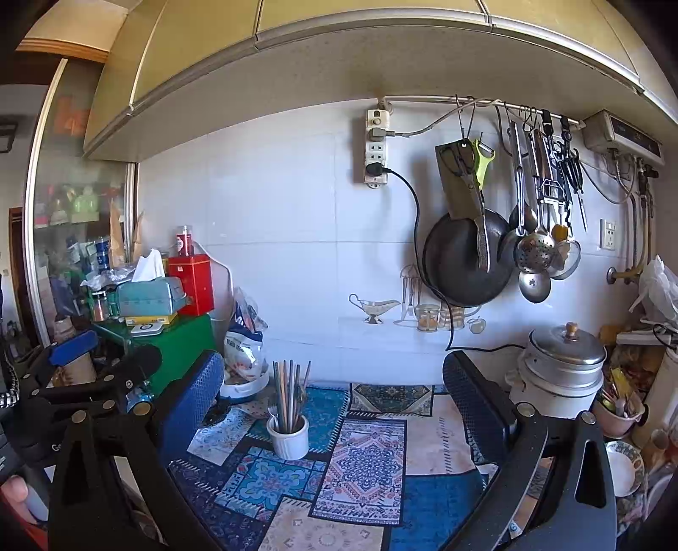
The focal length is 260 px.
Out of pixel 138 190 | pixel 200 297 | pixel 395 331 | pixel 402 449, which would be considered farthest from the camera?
pixel 138 190

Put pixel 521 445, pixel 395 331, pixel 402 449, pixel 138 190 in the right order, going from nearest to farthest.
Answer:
1. pixel 521 445
2. pixel 402 449
3. pixel 395 331
4. pixel 138 190

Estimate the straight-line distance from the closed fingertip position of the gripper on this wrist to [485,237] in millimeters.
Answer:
470

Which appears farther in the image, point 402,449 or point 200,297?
point 200,297

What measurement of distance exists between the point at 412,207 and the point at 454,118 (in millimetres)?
267

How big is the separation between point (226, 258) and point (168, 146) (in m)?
0.51

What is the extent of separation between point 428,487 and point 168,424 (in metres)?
0.56

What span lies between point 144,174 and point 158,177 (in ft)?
0.39

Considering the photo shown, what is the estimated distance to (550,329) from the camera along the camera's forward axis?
469mm

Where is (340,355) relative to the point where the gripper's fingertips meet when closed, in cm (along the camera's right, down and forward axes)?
(2.4, 17.7, 59.2)

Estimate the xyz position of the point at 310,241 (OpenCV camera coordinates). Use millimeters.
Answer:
(-56, -100, 681)

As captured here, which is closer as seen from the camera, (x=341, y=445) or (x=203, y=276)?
(x=341, y=445)

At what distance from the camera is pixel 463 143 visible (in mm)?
456

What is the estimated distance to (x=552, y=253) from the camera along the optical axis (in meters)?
0.43

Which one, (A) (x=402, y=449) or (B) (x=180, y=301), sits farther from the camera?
(B) (x=180, y=301)

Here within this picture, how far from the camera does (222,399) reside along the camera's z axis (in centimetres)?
61.9

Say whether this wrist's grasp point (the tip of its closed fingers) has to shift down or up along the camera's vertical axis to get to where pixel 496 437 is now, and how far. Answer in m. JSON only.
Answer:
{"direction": "down", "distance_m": 0.018}

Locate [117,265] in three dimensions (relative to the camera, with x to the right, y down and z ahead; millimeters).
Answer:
(-747, -51, 684)

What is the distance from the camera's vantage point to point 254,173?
0.69 m

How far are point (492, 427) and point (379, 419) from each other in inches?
25.68

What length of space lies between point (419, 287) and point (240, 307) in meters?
0.46

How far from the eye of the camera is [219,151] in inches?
27.70

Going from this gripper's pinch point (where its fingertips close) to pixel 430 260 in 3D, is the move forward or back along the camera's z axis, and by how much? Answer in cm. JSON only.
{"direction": "forward", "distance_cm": 41.9}

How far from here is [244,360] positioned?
2.185ft

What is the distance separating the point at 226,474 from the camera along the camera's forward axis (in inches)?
16.58

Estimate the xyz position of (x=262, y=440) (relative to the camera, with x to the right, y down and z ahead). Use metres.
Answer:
(-0.173, 0.401, 0.549)

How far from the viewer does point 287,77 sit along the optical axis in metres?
0.44
